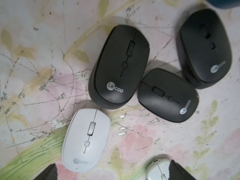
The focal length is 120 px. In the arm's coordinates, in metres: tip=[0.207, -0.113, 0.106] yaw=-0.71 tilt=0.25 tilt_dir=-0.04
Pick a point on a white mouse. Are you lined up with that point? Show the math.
White mouse: pixel (86, 140)
Where the gripper would land: (102, 122)
Error right in the image ≈ -0.023 m
Error up in the image ≈ -0.020 m
Image right, in the arm's axes = (cos(yaw), sin(yaw)) = (cos(-0.71), sin(-0.71)) = (0.758, -0.652)
Image up, in the arm's axes = (-sin(yaw), cos(yaw)) = (0.652, 0.758)
Move = error right × image right + error up × image up = -0.023 × (0.758, -0.652) + (-0.020) × (0.652, 0.758) = (-0.030, 0.000) m
Target = tip + move = (0.207, -0.113) + (-0.030, 0.000) = (0.177, -0.113) m
Length of the move = √((-0.030)² + 0.000²) = 0.030 m
Lined up (within 0.02 m)? 0.030 ≥ 0.02, so no
